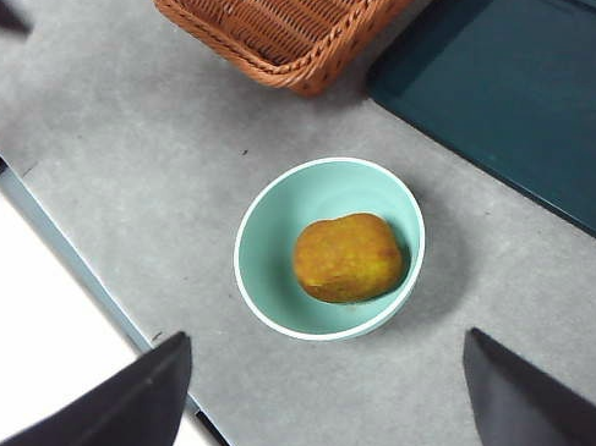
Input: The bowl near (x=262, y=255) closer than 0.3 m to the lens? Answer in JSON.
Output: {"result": false}
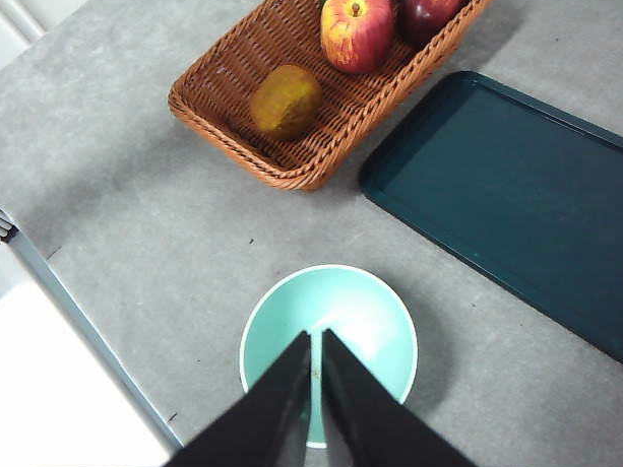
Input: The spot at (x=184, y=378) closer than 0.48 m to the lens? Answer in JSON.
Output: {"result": true}
